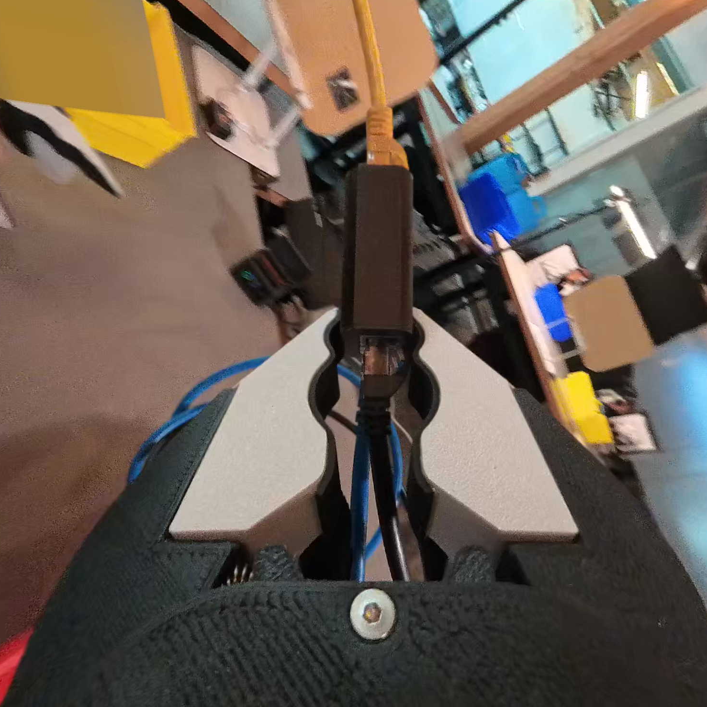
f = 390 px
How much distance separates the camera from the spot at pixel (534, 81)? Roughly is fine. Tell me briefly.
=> Its depth is about 8 ft.
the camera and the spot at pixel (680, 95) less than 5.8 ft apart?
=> No
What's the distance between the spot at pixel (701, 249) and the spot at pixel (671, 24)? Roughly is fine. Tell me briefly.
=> ~6 ft
